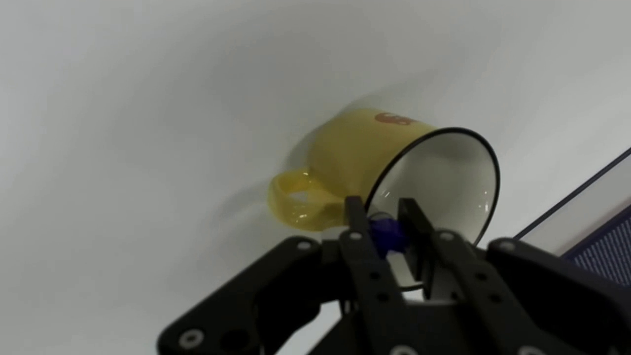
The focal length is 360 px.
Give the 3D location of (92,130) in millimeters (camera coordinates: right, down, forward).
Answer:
(-139, -30, 224)

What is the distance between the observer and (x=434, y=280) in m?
0.123

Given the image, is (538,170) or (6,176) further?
(538,170)

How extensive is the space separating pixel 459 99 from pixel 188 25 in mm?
196

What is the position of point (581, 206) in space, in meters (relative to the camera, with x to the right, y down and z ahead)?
(0.241, 0.025, 0.330)

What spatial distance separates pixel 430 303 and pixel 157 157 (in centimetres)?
20.4

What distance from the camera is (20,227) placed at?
238 mm

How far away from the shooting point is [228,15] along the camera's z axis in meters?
0.216

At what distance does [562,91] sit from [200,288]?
332 mm

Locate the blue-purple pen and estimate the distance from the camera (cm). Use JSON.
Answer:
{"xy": [388, 236], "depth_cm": 15.6}

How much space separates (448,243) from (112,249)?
23.7 centimetres

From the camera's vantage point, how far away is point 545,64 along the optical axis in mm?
280

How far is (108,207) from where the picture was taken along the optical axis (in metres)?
0.246

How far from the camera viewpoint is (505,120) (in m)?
0.293

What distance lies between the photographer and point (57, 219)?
0.792 feet

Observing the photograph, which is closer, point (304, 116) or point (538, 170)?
point (304, 116)

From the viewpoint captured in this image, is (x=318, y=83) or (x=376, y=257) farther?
(x=318, y=83)

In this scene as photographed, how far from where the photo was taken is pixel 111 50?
20.9 cm
